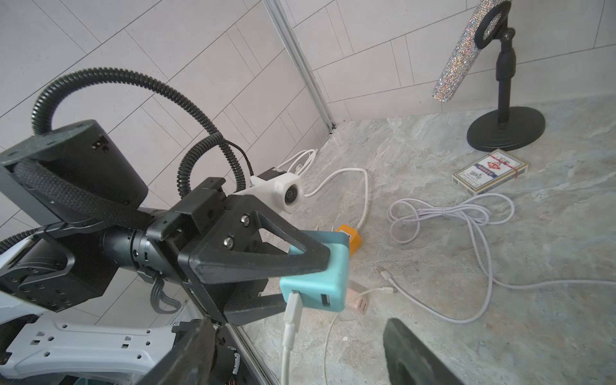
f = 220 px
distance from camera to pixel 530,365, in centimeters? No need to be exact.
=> 25cm
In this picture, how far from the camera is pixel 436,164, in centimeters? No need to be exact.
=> 48cm
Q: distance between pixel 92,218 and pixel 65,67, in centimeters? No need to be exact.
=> 54cm
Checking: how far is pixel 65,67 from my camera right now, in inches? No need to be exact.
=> 18in
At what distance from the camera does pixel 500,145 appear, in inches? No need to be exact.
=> 16in
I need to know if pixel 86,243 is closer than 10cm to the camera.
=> No
